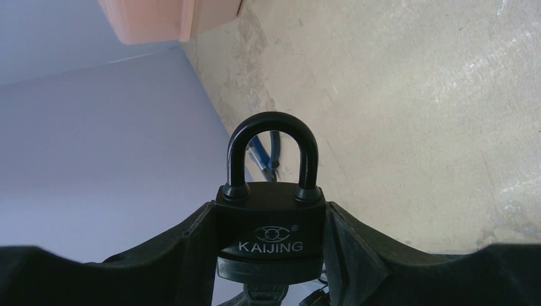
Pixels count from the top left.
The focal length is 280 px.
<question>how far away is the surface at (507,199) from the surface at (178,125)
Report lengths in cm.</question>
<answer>Roughly 74.9 cm</answer>
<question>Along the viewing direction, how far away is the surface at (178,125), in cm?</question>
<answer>Roughly 80.1 cm</answer>
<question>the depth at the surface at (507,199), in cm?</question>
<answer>Roughly 26.6 cm</answer>
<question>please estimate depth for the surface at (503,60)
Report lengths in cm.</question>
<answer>Roughly 22.5 cm</answer>
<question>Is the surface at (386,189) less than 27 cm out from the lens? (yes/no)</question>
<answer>No</answer>
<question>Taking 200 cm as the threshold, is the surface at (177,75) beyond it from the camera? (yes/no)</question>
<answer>No</answer>
